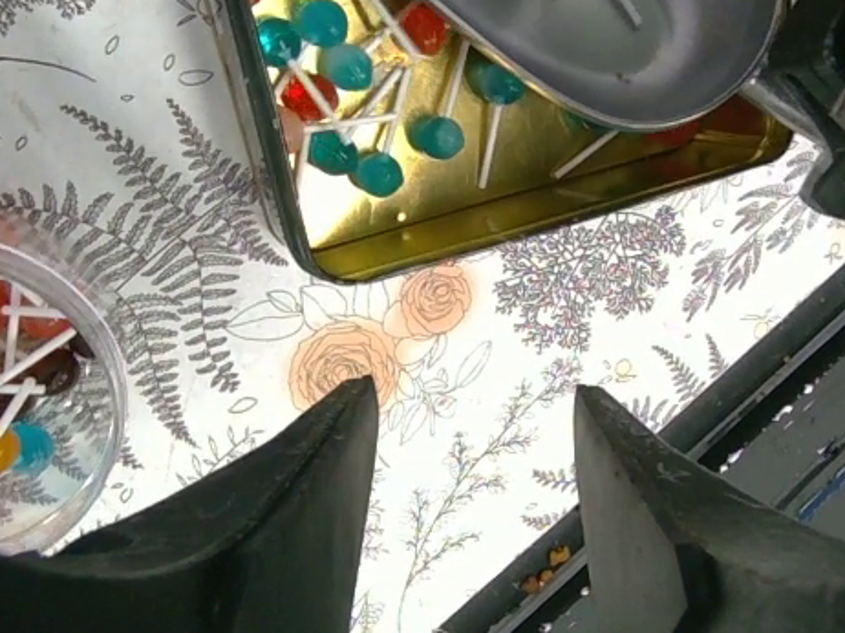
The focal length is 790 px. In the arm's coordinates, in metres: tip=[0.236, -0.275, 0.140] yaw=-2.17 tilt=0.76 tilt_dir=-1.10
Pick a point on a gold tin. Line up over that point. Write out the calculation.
Gold tin: pixel (357, 238)
Spot straight below the gripper: (313, 280)
Gap right in the image ≈ 0.013 m
Gap up in the image ≈ 0.015 m
Image right, in the arm's axes = (cos(yaw), sin(yaw)) = (cos(-2.17), sin(-2.17)) = (-0.564, -0.826)
Image up, in the arm's axes = (-sin(yaw), cos(yaw)) = (0.826, -0.564)
Move = gap right × image right + gap up × image up = 0.013 × (-0.564, -0.826) + 0.015 × (0.826, -0.564) = (0.005, -0.019) m
New position = tip + move = (0.236, -0.275) + (0.005, -0.019) = (0.241, -0.294) m
Distance to move = √(0.005² + (-0.019)²) = 0.01965 m
Lined up before the move (within 0.02 m)? 0.01965 < 0.02, so yes
